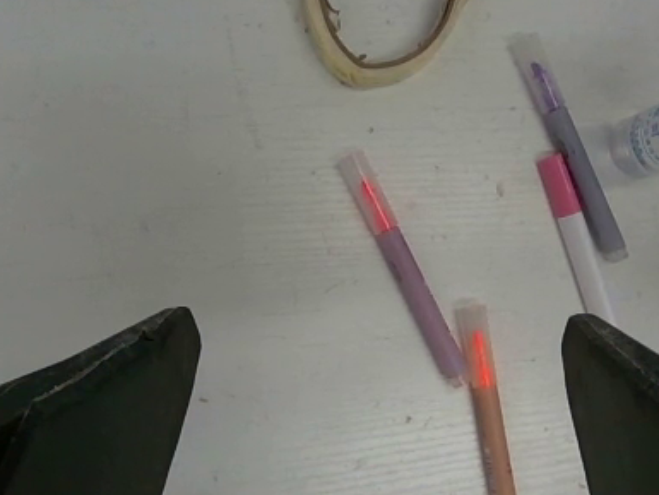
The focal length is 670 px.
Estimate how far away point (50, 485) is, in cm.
9.0
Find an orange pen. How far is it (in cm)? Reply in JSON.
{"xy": [469, 314], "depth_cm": 32.4}
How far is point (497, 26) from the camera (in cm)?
33.4
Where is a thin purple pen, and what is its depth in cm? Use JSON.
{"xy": [355, 168], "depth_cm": 31.5}
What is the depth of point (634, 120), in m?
0.326
